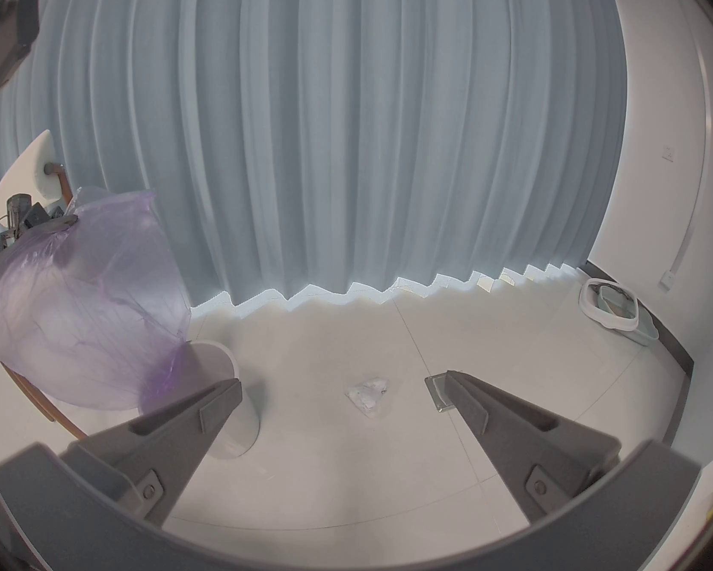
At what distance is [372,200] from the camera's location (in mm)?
698

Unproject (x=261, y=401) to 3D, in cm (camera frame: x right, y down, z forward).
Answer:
(-25.4, 31.9, 53.8)

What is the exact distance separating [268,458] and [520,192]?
1.164 metres

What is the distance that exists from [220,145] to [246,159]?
0.297ft

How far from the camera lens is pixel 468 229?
792mm

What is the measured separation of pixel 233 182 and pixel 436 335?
83.7cm

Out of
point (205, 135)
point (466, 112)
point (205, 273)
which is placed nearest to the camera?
point (205, 135)

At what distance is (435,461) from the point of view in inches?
16.70

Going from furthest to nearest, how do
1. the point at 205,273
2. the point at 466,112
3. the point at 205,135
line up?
the point at 205,273, the point at 466,112, the point at 205,135

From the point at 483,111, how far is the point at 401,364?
0.850m

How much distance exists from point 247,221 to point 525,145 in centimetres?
102.8

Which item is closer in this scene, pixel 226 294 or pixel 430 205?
pixel 430 205

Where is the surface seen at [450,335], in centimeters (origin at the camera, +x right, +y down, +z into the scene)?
(33.0, 17.7, 74.6)

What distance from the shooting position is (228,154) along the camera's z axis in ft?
1.740

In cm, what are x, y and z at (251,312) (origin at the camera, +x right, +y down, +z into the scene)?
(-40.7, 10.7, 80.6)

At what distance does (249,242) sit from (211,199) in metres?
0.213

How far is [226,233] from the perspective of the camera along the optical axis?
0.643 metres

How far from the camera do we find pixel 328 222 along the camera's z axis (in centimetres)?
71.7

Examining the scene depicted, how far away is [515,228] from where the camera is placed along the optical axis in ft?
2.556

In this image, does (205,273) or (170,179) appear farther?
(205,273)

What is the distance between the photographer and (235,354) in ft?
2.136

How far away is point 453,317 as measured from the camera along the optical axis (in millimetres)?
815

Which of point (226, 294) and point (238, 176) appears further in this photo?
point (226, 294)
